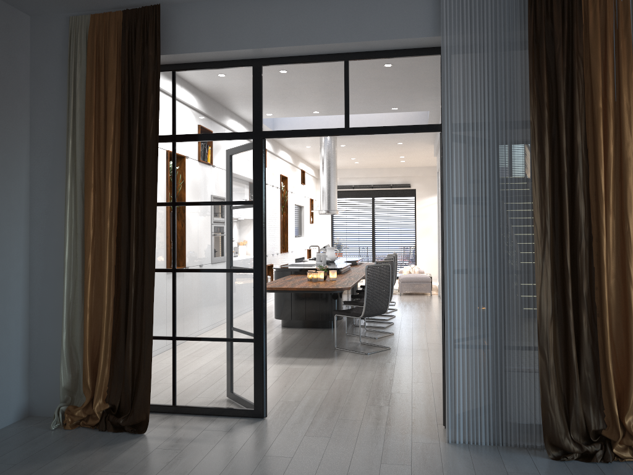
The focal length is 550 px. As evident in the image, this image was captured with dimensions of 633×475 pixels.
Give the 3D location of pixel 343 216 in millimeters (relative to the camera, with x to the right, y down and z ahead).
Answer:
(828, -215, 16869)

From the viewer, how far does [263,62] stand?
413 cm

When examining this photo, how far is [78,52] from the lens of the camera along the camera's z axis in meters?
4.13

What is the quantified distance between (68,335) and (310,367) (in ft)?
8.10

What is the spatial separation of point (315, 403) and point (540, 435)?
1725 mm

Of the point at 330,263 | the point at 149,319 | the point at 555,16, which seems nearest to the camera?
the point at 555,16

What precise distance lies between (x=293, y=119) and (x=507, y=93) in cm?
151

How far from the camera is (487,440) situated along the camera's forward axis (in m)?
3.54

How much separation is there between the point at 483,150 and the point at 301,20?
61.2 inches

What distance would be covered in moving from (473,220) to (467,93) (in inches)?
33.2

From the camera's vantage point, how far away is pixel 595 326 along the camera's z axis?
3.40 meters

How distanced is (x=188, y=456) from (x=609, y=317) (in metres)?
2.74

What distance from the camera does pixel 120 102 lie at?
405cm

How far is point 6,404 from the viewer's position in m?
3.97

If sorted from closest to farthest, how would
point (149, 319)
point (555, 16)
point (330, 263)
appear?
point (555, 16), point (149, 319), point (330, 263)

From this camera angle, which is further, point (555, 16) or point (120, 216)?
point (120, 216)

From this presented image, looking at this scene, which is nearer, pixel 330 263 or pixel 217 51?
pixel 217 51

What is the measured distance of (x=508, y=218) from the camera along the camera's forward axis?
355 cm

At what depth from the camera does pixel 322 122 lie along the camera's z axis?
406cm

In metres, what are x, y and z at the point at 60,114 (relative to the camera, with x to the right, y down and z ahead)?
(-1.95, -0.83, 4.19)

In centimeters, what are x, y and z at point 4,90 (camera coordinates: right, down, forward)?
(-226, -96, 397)

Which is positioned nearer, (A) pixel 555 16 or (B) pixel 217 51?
(A) pixel 555 16

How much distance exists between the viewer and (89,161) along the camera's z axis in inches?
159
